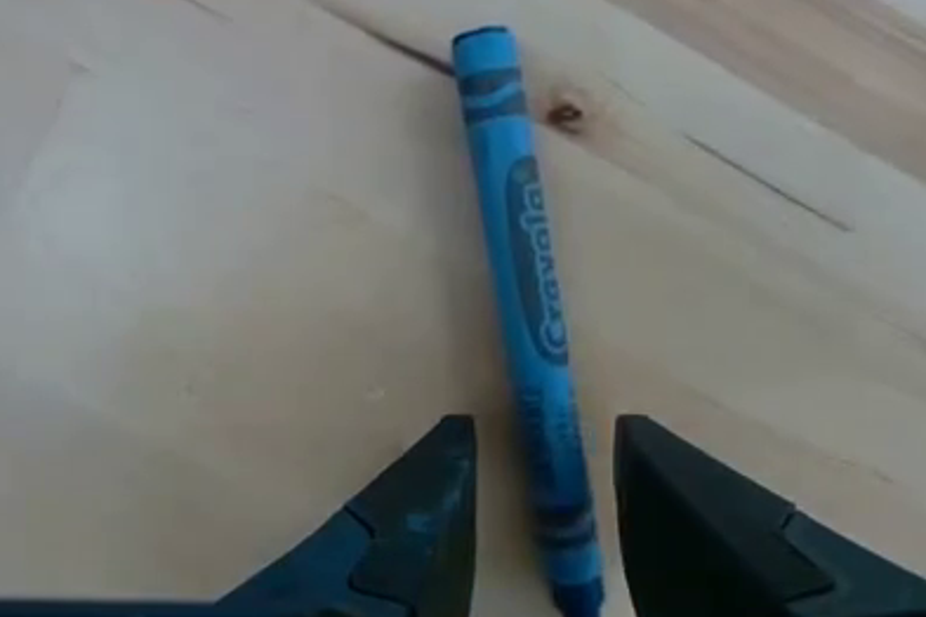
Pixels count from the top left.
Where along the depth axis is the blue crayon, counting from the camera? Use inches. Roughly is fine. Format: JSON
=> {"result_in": 4}
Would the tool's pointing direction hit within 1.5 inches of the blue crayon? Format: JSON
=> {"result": true}
